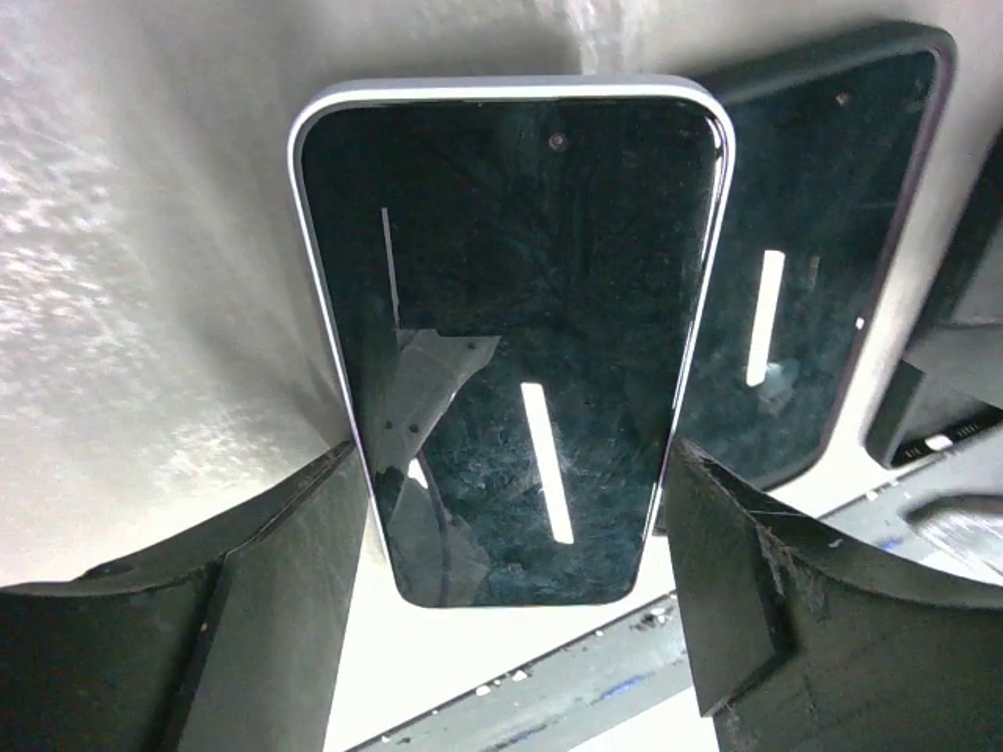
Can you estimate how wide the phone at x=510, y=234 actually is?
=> 70 millimeters
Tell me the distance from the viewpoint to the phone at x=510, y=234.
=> 104 millimeters
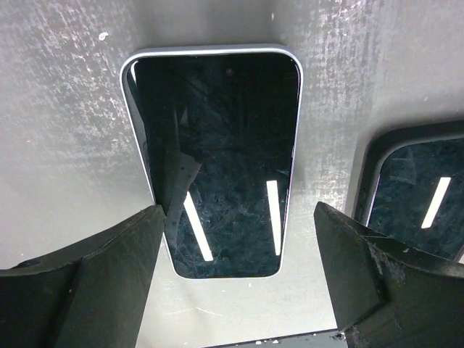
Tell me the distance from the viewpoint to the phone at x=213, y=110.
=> 115 millimeters
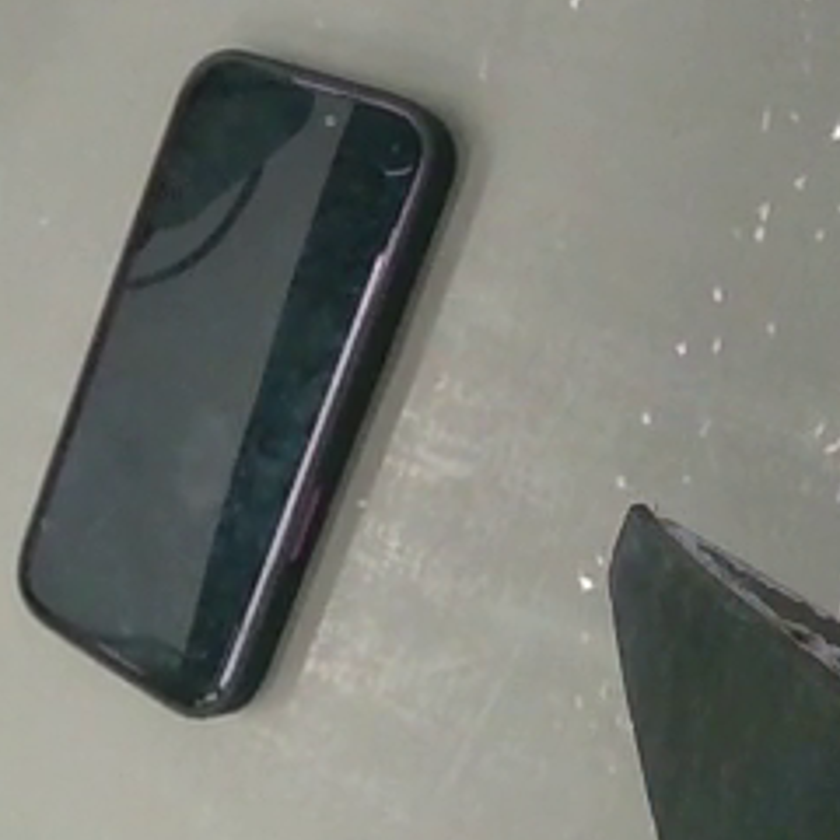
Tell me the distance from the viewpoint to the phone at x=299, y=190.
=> 317 millimeters
